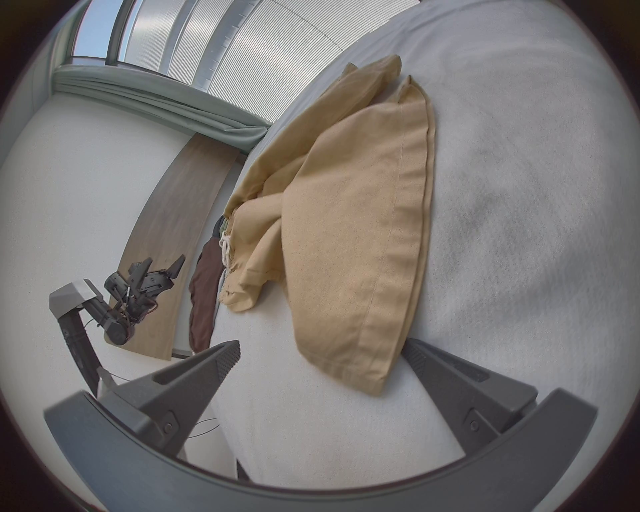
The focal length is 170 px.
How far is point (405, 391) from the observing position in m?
0.06

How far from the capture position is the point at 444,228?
0.07m

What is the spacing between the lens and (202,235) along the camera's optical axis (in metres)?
0.91

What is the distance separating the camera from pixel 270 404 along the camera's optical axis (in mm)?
128

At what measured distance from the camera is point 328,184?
13.4cm

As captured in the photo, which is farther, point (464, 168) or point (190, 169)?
point (190, 169)

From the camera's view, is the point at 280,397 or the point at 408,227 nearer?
the point at 408,227

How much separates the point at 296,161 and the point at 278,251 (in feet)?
0.37

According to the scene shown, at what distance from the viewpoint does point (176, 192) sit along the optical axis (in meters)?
0.85

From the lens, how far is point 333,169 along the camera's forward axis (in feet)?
0.46

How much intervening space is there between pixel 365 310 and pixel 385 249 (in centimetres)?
3.4

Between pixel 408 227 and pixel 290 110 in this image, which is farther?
pixel 290 110

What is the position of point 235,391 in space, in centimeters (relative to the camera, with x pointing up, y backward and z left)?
(-19.2, -19.4, 12.0)

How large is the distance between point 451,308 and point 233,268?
13.79 inches

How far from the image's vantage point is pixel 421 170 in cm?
8.3

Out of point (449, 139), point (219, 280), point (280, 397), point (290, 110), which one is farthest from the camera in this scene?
point (290, 110)

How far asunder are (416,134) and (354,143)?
52 mm

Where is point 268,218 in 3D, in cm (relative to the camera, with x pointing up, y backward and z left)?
(4.0, -17.9, 5.4)

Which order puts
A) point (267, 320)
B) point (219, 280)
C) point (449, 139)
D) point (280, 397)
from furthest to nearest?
1. point (219, 280)
2. point (267, 320)
3. point (280, 397)
4. point (449, 139)

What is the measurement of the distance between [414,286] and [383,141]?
0.10 m

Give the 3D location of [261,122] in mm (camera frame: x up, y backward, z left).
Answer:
(932, -981, 398)

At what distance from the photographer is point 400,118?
9.8 centimetres

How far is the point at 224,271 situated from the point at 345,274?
402mm
